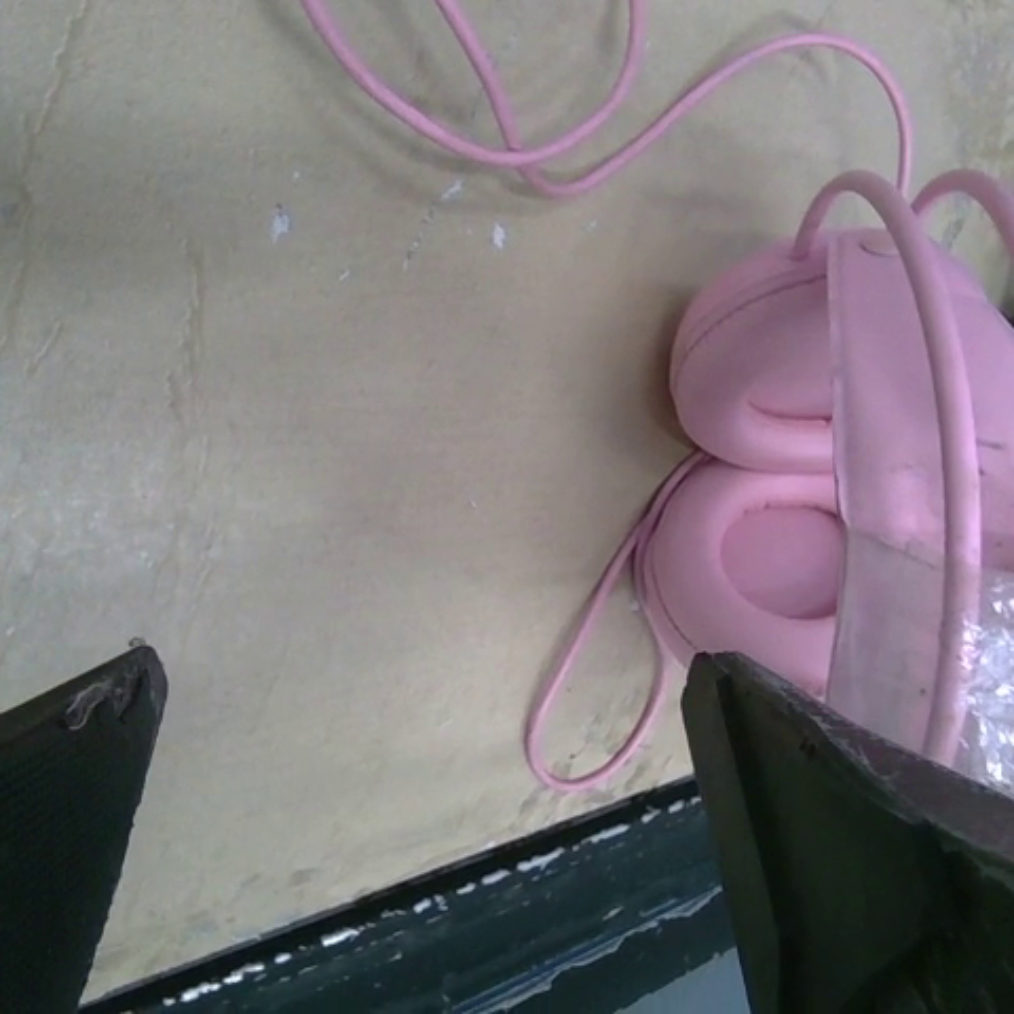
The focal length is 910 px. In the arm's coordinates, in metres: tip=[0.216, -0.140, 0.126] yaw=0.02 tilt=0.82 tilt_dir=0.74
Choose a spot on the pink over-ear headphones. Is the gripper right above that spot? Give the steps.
Pink over-ear headphones: at (742, 484)
Where the gripper would land: (175, 496)
Error right in the image ~ 0.202 m
Error up in the image ~ -0.026 m
Image right, in the arm's axes = (cos(yaw), sin(yaw)) = (cos(0.02), sin(0.02)) = (1.000, 0.020)
Image up, in the arm's axes = (-sin(yaw), cos(yaw)) = (-0.020, 1.000)
Move = error right * image right + error up * image up = 0.202 * (1.000, 0.020) + (-0.026) * (-0.020, 1.000) = (0.203, -0.022) m
Goal = tip + move = (0.216, -0.140) + (0.203, -0.022) = (0.419, -0.162) m
Distance to move = sqrt(0.203**2 + (-0.022)**2) = 0.204 m
Lined up (within 0.02 m)? 0.204 >= 0.02, so no
